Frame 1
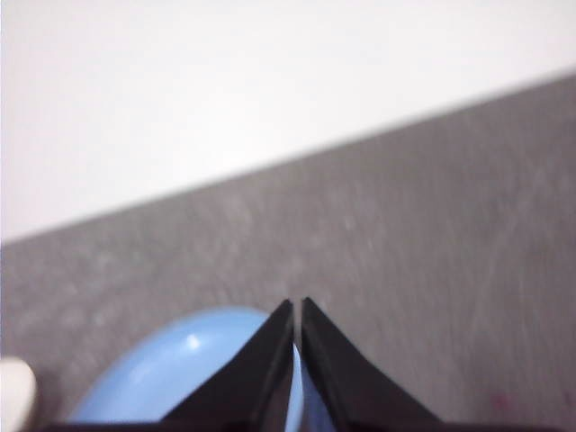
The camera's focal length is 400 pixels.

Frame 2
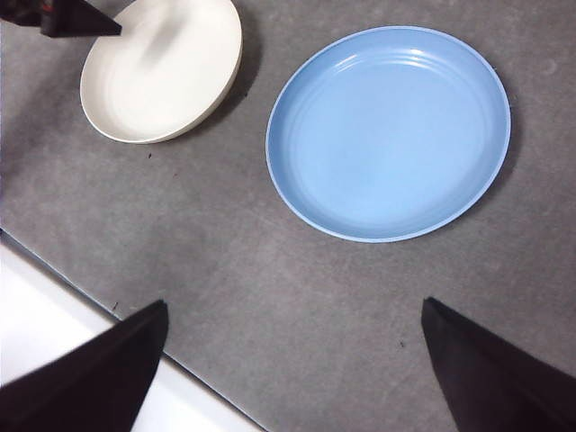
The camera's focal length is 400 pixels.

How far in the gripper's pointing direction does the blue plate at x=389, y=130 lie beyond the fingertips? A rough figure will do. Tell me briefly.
I'd say 26 cm.
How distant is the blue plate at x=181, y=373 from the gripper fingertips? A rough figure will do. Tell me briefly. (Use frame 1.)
I estimate 28 cm.
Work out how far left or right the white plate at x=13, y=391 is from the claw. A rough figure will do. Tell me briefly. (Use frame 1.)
28 cm left to line up with the white plate at x=13, y=391.
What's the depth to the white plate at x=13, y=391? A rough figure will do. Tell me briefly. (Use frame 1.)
About 40 cm.
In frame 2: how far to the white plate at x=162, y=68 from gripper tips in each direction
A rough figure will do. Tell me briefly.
You'd move 15 cm left, 6 cm up and 38 cm forward.
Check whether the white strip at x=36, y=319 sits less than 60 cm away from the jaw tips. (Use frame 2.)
yes
